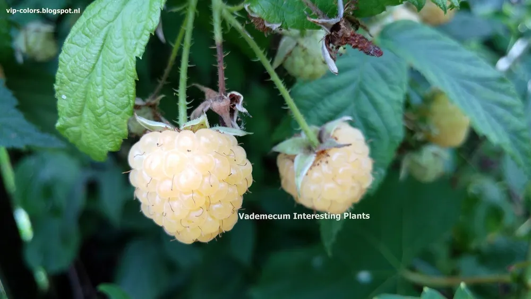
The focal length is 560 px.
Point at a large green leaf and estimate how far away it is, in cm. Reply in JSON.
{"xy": [361, 103], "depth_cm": 12.0}
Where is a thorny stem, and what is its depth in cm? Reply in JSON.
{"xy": [273, 77], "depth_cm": 10.0}
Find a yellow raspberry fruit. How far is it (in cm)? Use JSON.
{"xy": [190, 181], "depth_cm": 8.6}
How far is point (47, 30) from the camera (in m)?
0.130
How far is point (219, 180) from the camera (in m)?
0.088
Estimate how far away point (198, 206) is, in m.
0.088
